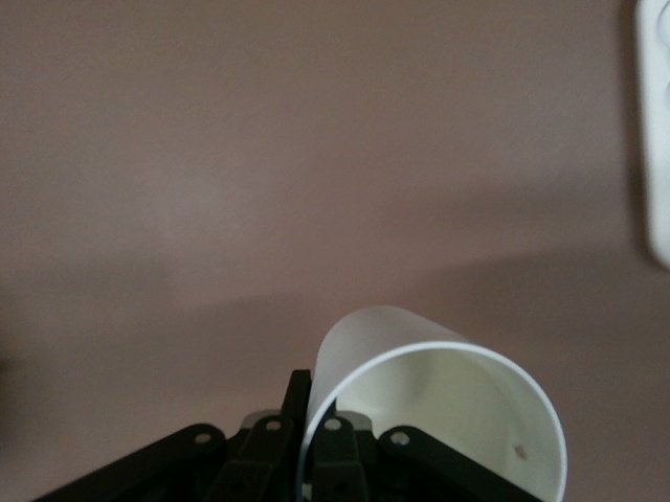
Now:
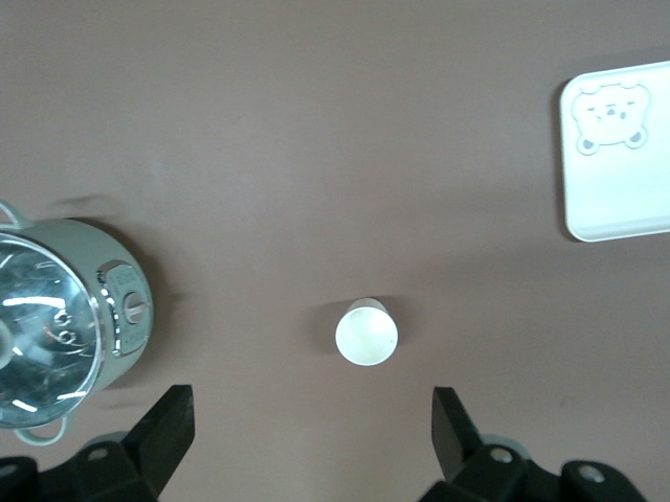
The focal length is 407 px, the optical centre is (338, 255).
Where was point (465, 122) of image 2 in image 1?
[457, 60]
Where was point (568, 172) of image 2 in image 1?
[652, 143]
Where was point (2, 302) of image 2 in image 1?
out of view
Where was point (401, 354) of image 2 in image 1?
hidden
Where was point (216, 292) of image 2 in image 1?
[54, 358]
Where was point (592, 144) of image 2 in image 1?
out of view
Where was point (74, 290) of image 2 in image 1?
out of view
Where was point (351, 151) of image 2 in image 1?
[258, 118]
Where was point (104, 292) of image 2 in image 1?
out of view
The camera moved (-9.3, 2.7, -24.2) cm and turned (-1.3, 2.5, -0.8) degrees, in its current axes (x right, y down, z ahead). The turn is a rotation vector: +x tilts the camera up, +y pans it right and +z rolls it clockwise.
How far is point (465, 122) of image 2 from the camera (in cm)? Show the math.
Same point in image 1: (457, 60)
Lens distortion: small
Without the rotation = (457, 60) rotated by (1.3, -2.5, 0.8) degrees = (442, 52)
Shift in y = 52 - 122 = -70 px
Pixels from centre = 52 - 255 = -203 px
Depth = (focal length * move down - pixels from centre * move ahead) / shift = (407 * 2.7 - (-203) * (-24.2)) / (-70) = (1098.9 - 4912.6) / (-70) = -3813.7 / (-70) = 54.5 cm
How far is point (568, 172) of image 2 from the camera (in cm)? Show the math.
Same point in image 1: (652, 143)
Lens distortion: small
Without the rotation = (652, 143) rotated by (1.3, -2.5, 0.8) degrees = (628, 141)
Shift in x = 628 - 568 = 60 px
Pixels from centre = 628 - 338 = 290 px
Depth = (focal length * move right - pixels from centre * move ahead) / shift = (407 * (-9.3) - 290 * (-24.2)) / 60 = (-3785.1 - (-7018)) / 60 = 3232.9 / 60 = 53.9 cm
